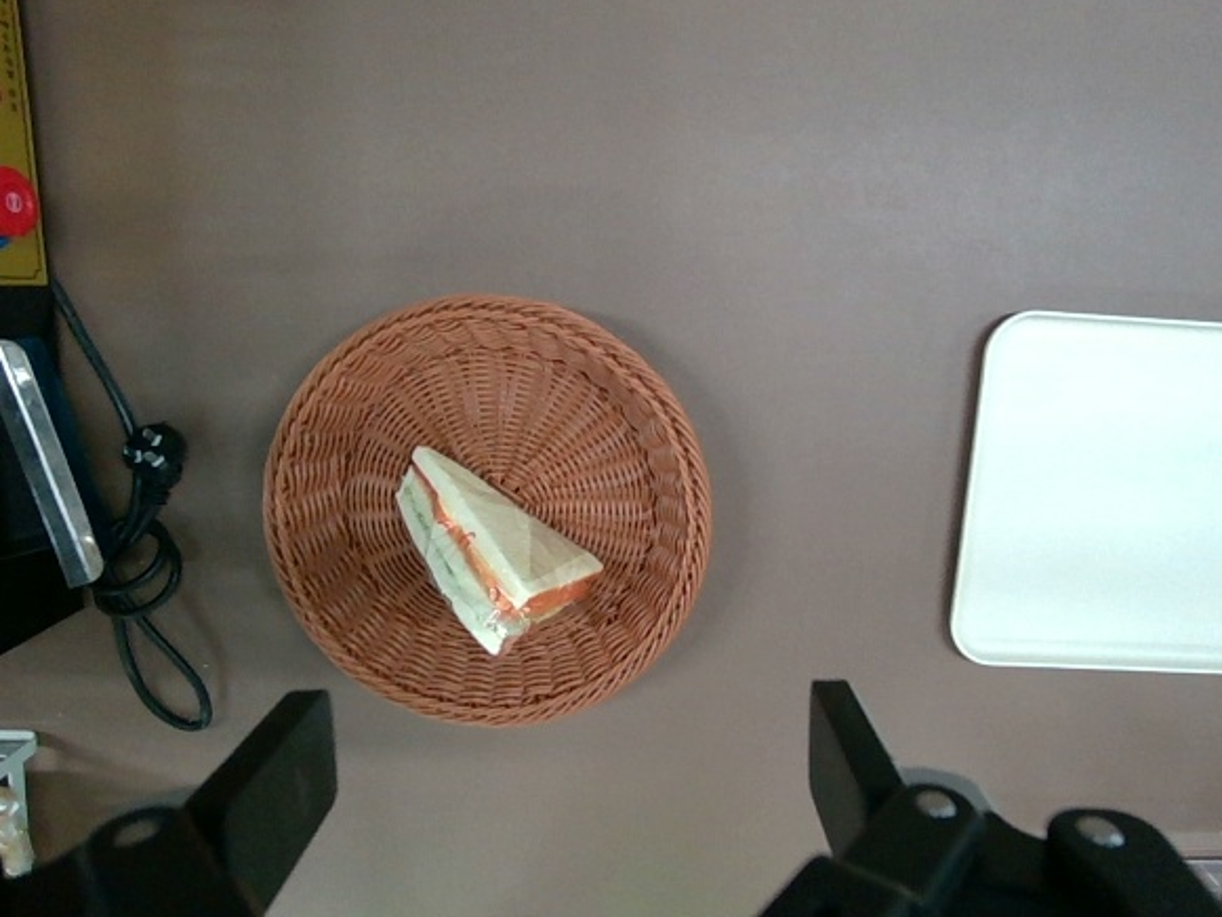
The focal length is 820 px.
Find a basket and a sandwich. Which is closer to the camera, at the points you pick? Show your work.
Basket: pixel (358, 434), depth ≈ 56.2 cm
Sandwich: pixel (497, 549), depth ≈ 48.5 cm
Compare the depths: 48.5 < 56.2
Answer: sandwich
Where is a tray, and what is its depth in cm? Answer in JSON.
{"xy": [1159, 497], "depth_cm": 60.0}
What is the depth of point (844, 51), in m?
0.543
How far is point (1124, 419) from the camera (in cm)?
58.9
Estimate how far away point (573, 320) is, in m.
0.511
